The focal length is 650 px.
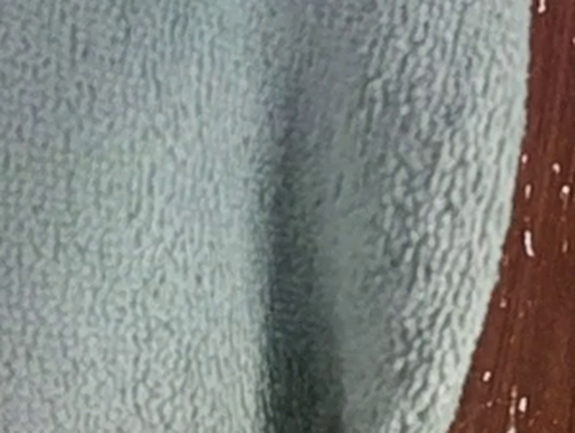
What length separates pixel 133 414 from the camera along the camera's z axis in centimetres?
7.7

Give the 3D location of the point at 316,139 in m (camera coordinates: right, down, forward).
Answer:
(0.004, -0.010, 0.088)

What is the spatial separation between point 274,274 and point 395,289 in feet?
0.058

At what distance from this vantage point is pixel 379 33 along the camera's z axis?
83mm

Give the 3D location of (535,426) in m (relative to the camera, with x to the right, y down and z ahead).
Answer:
(0.061, 0.054, 0.149)

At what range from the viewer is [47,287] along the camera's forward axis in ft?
0.238

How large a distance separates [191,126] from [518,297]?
98 millimetres

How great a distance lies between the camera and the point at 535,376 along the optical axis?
15.0 cm

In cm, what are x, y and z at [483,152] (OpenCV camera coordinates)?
(2.5, -0.8, 8.0)

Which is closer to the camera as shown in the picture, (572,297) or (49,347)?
(49,347)

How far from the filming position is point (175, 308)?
8.2 cm

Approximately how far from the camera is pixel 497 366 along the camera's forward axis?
0.141 meters

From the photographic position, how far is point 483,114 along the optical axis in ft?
0.262

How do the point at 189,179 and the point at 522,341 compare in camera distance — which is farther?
the point at 522,341

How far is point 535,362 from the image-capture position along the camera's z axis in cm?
15.1

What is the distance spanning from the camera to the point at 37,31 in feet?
0.239

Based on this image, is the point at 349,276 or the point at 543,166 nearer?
the point at 349,276

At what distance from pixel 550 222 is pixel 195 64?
0.367 feet

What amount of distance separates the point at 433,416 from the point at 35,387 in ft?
0.163
